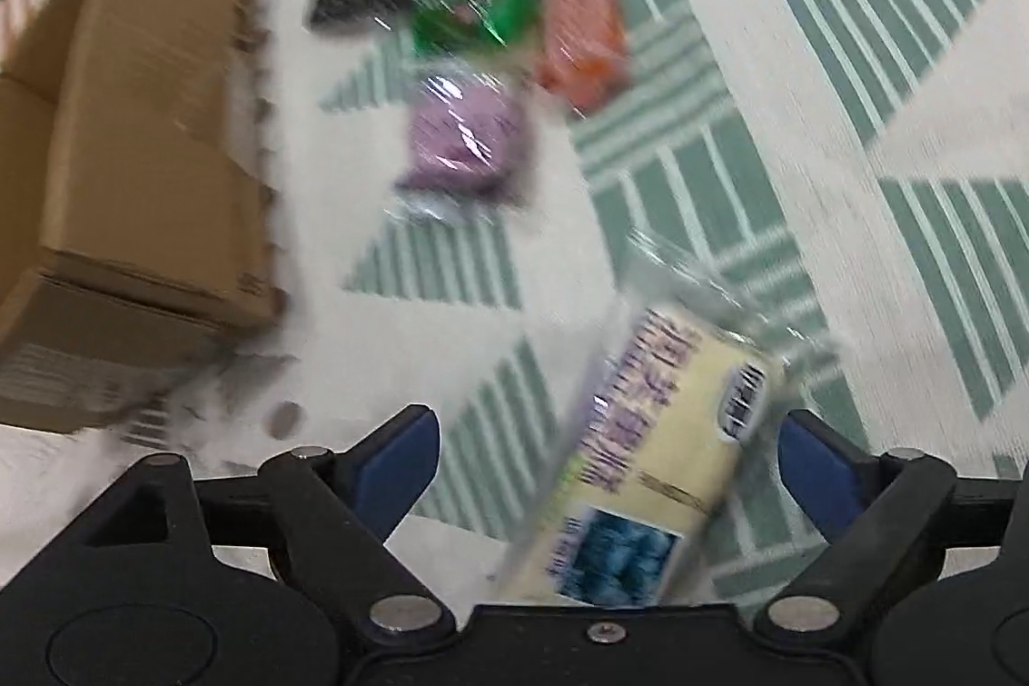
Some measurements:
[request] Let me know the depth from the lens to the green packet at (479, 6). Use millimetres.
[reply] Close to 223 millimetres.
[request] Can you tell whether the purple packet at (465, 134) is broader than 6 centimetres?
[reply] no
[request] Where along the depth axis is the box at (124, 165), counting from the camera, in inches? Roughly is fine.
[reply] That's 7 inches.
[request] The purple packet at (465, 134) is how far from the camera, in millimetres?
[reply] It's roughly 213 millimetres from the lens.
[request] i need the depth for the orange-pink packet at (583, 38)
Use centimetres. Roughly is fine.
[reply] It's about 22 centimetres away.
